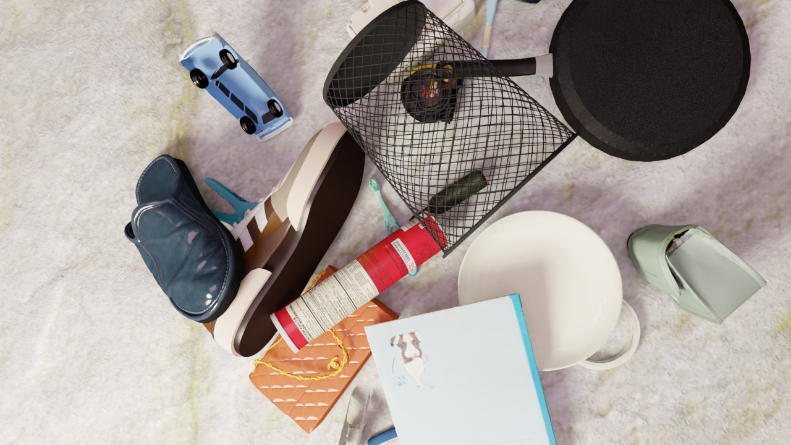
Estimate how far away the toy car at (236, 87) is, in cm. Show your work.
Opposite edges: (191, 44), (280, 132)
Actual size across the line of sight ≈ 14.9 cm
Apparent size = √((280 - 191)² + (132 - 44)²) = 125 px
Focal length ≈ 570 px
Distance from the camera = focal length × actual size / apparent size = 570 × 14.9 / 125 = 67.9 cm
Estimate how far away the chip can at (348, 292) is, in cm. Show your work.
Opposite edges: (281, 335), (439, 225)
Actual size across the line of sight ≈ 22.1 cm
Apparent size = √((439 - 281)² + (335 - 225)²) = 193 px
Distance from the camera = focal length × actual size / apparent size = 570 × 22.1 / 193 = 65.3 cm
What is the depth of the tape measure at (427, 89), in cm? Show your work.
Opposite edges: (401, 84), (462, 84)
Actual size across the line of sight ≈ 7.4 cm
Apparent size = 462 - 401 = 61 px
Distance from the camera = focal length × actual size / apparent size = 570 × 7.4 / 61 = 69.1 cm
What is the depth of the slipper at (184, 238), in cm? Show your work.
Opposite edges: (141, 173), (228, 307)
Actual size across the line of sight ≈ 18.3 cm
Apparent size = √((228 - 141)² + (307 - 173)²) = 160 px
Distance from the camera = focal length × actual size / apparent size = 570 × 18.3 / 160 = 65.2 cm
